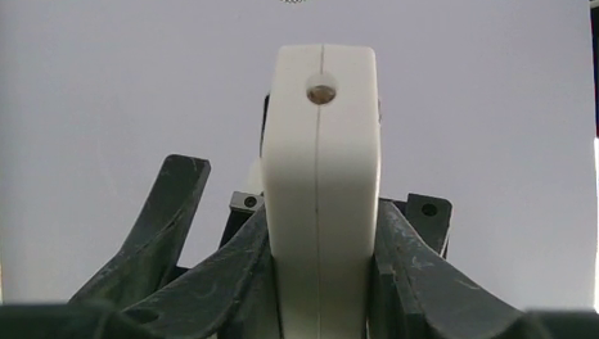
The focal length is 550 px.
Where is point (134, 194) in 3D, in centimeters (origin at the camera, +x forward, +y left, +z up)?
(82.2, 23.7, -3.5)

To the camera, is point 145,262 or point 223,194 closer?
point 145,262

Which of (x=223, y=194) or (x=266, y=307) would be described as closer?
(x=266, y=307)

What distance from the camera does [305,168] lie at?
0.095m

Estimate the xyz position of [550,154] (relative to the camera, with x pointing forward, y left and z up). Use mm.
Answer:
(911, -429, 25)

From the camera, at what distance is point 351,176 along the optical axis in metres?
0.095

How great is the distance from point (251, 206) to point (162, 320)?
20.2cm

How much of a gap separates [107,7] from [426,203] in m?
0.689

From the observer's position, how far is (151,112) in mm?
818

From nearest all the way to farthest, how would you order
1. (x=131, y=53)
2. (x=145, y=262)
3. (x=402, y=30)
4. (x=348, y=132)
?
(x=348, y=132) < (x=145, y=262) < (x=131, y=53) < (x=402, y=30)

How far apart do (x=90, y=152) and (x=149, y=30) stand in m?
0.195

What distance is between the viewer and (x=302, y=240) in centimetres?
10.5

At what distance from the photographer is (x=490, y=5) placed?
87.9 cm

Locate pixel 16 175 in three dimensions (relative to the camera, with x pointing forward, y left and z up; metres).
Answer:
(0.795, 0.392, -0.007)

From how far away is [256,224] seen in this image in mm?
124

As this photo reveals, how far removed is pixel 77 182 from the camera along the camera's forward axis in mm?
809

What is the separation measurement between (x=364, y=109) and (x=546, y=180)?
2.993ft

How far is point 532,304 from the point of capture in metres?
0.928

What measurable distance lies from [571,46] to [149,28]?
689mm

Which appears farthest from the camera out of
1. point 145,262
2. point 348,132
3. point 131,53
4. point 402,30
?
point 402,30

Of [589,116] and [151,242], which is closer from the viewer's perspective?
[151,242]

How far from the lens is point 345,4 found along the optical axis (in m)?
0.847

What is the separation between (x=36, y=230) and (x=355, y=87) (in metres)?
0.804
